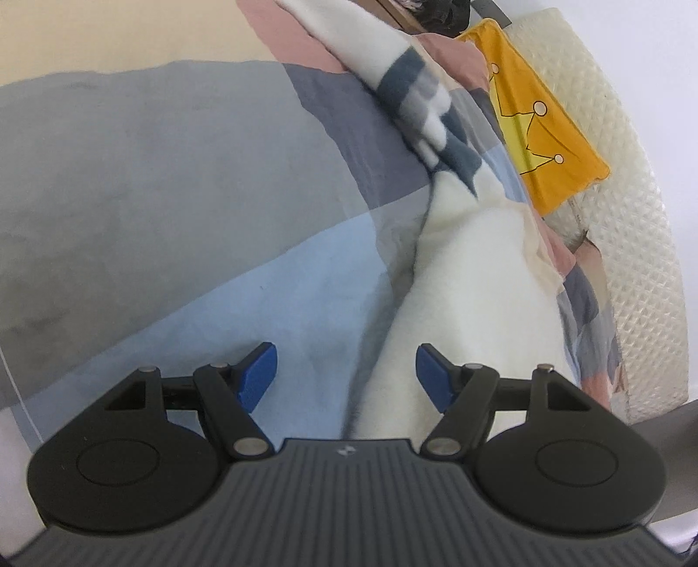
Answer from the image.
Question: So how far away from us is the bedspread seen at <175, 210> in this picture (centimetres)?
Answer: Depth: 16.0 centimetres.

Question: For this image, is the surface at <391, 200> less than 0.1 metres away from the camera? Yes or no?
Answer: no

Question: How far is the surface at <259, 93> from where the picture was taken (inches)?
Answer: I'd say 9.4 inches.

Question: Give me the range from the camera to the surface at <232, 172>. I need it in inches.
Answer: The camera is 7.7 inches from the surface at <232, 172>.

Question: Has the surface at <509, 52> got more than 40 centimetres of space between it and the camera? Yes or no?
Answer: yes

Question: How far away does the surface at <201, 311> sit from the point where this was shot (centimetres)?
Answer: Somewhere near 15.4 centimetres.

